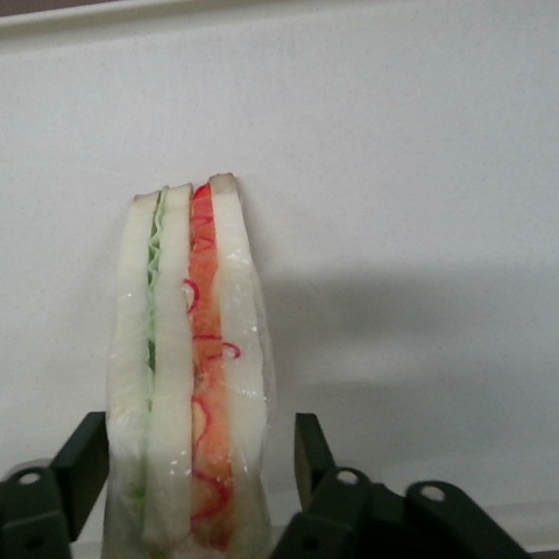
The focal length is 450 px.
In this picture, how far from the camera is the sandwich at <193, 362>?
Depth: 14.8 cm.
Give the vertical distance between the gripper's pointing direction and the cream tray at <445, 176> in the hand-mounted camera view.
9.4 cm up.
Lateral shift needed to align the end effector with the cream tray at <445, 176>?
10.6 cm to the right.
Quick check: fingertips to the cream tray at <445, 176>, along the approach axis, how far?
Still 5.5 cm.
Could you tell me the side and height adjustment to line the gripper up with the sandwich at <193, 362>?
About 0.2 cm to the left and 2.9 cm up.
